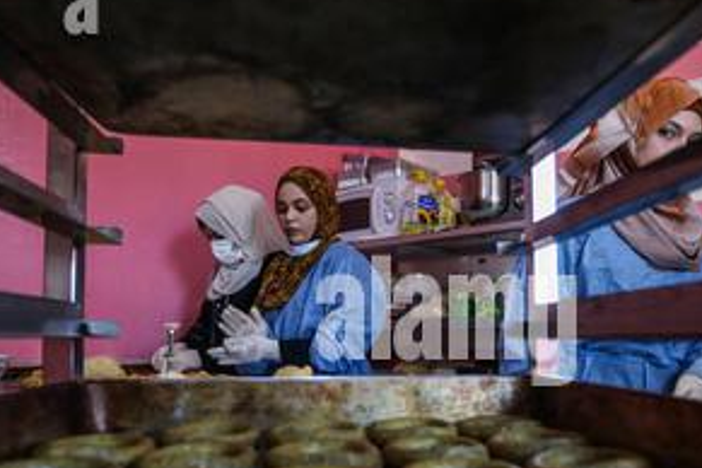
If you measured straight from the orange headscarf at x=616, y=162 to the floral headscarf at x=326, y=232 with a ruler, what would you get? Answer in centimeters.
Somewhere around 79.9 centimeters.
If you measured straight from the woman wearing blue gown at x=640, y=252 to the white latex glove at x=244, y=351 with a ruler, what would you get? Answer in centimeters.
Somewhere around 96.0 centimeters.
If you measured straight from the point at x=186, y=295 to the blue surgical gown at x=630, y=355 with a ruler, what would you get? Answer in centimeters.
Somewhere around 137.6 centimeters.
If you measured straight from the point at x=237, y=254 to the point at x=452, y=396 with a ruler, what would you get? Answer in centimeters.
Somewhere around 117.0 centimeters.
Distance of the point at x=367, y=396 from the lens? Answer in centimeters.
It's roughly 100.2 centimeters from the lens.
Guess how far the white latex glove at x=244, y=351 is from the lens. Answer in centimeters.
It's about 187.8 centimeters away.
